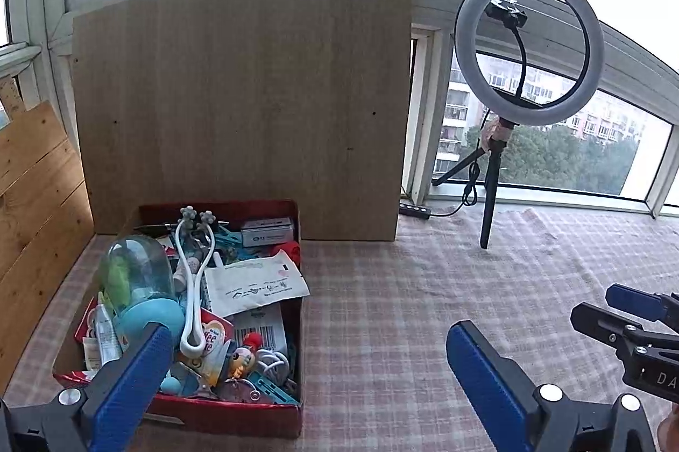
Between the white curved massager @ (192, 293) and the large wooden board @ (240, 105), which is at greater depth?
the large wooden board

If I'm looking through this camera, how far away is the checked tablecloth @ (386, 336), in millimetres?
390 millimetres

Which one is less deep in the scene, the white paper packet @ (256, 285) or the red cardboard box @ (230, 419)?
the red cardboard box

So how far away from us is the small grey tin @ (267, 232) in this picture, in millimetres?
412 millimetres

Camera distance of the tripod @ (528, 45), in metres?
0.41 metres

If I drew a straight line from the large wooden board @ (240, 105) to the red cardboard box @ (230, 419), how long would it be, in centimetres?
40 centimetres

